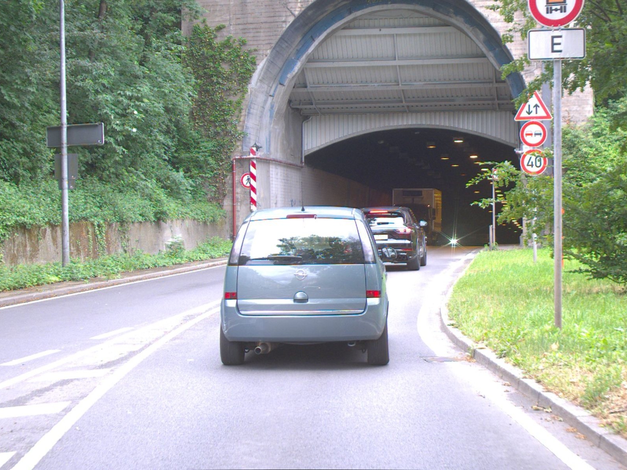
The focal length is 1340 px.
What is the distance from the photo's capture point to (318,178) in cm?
6190

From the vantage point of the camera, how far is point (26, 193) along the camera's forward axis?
31.5 m

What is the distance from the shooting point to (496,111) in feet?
193

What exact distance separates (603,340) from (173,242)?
96.1ft

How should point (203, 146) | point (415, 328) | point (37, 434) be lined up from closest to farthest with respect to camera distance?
point (37, 434) → point (415, 328) → point (203, 146)

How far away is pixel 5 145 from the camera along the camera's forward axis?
3201 centimetres

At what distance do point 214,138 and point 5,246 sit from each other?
24.2 m

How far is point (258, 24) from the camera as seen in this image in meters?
51.5

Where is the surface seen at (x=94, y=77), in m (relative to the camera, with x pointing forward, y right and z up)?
(36.57, -5.98, 4.26)

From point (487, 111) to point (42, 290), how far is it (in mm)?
36360

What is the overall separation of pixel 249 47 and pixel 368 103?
809cm

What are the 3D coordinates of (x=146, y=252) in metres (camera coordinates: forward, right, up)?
(38.36, -4.77, -0.48)

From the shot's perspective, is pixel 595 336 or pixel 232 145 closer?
pixel 595 336

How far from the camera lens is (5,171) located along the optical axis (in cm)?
3210

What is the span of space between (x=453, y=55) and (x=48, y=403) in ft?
148

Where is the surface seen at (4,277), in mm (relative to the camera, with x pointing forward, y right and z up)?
(24865, -5730, -776)

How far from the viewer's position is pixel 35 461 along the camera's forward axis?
328 inches

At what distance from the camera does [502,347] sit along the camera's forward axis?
45.8ft

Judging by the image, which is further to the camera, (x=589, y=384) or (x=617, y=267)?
(x=617, y=267)

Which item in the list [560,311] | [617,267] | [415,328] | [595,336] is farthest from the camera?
[617,267]

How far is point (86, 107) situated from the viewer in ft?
122

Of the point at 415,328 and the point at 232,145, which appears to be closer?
the point at 415,328

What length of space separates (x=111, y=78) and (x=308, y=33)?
711 inches
